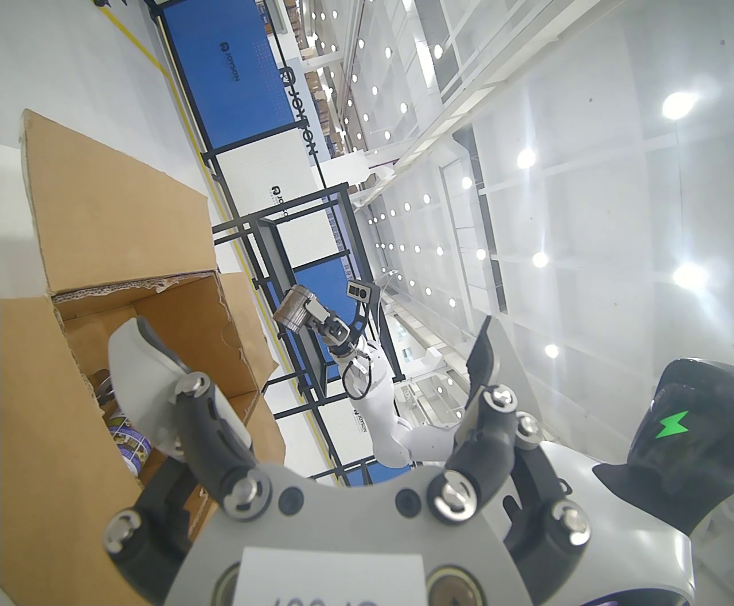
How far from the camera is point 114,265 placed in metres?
0.227

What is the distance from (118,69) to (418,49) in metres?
5.146

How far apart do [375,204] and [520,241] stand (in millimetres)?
3768

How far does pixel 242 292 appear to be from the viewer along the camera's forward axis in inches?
21.69

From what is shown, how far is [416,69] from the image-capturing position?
16.154ft

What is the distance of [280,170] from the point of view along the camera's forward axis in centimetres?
283.0

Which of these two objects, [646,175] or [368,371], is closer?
[368,371]

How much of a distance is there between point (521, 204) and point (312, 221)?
3623mm

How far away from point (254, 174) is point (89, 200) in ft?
9.989

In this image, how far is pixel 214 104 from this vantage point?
2634mm

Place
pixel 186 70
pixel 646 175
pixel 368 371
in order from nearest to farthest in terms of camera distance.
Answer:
pixel 368 371
pixel 186 70
pixel 646 175

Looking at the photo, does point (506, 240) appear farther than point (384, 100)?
No

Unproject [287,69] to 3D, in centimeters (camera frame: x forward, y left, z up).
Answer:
(262.7, 62.9, 238.1)

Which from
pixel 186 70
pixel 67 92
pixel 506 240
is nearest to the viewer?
pixel 67 92

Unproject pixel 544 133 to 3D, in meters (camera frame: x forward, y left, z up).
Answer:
(3.802, -2.825, 2.538)

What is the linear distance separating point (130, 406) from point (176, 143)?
9.823 feet

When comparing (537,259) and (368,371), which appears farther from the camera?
(537,259)

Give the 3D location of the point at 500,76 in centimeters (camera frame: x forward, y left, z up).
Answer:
(374.8, -217.0, 335.6)

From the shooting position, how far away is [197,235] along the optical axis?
0.384 metres

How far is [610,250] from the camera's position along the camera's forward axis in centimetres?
362.6

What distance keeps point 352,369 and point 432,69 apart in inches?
248.08

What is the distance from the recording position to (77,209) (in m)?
0.189

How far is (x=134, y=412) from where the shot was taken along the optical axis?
0.267 feet
